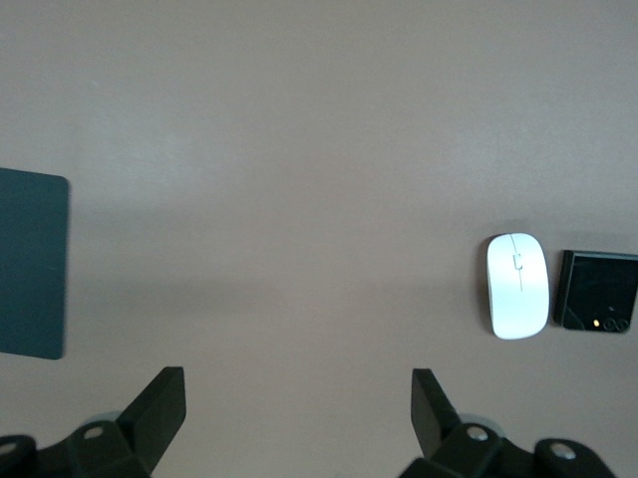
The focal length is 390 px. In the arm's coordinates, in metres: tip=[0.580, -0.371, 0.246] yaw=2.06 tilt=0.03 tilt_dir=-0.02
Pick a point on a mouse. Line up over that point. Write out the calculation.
Mouse: pixel (516, 268)
Spot straight below the gripper: (316, 274)
Gap right in the image ≈ 0.198 m
Gap up in the image ≈ 0.009 m
Image right, in the arm's axes = (cos(yaw), sin(yaw)) = (cos(2.06), sin(2.06)) = (-0.470, 0.883)
Image up, in the arm's axes = (-sin(yaw), cos(yaw)) = (-0.883, -0.470)
Move = gap right * image right + gap up * image up = 0.198 * (-0.470, 0.883) + 0.009 * (-0.883, -0.470) = (-0.101, 0.171) m
Target = tip + move = (0.580, -0.371) + (-0.101, 0.171) = (0.479, -0.200) m
Distance to move = sqrt((-0.101)^2 + 0.171^2) = 0.199 m
Lined up to begin with (within 0.02 m)? 0.199 >= 0.02, so no
